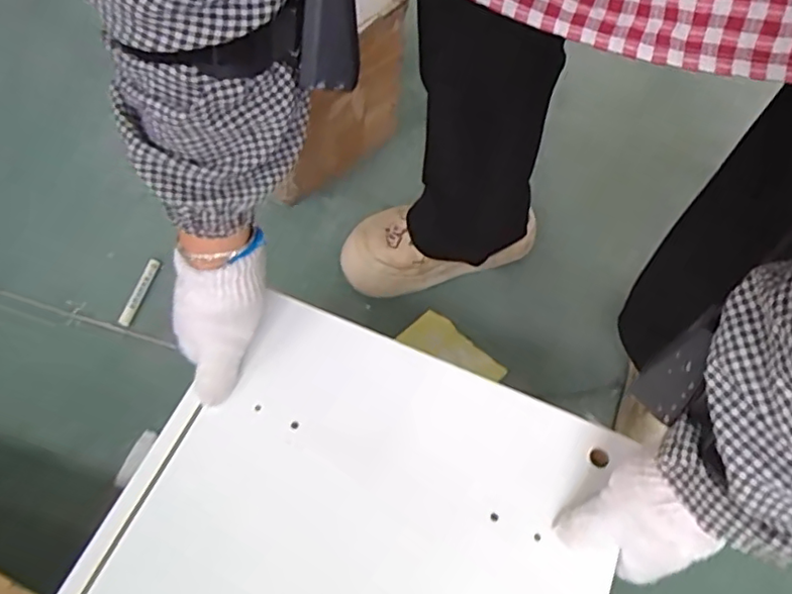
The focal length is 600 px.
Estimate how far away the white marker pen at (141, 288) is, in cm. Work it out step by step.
Edge pixels: (157, 259), (122, 327)
True size parallel to the image plane ≈ 9.7 cm
Size in the image = √((157 - 122)² + (327 - 259)²) = 76 px
Depth = focal length · true size / size in the image = 600 · 9.7 / 76 = 76.6 cm
